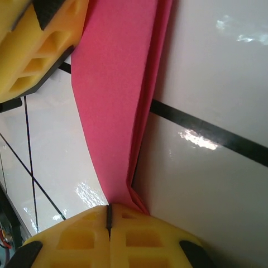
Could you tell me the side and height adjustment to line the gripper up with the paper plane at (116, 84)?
The gripper is lined up with the paper plane at (116, 84) once it moves 0.2cm to the right and 5.6cm up.
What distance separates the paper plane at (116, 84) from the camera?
Seen from the camera, the paper plane at (116, 84) lies at a depth of 6.9cm.
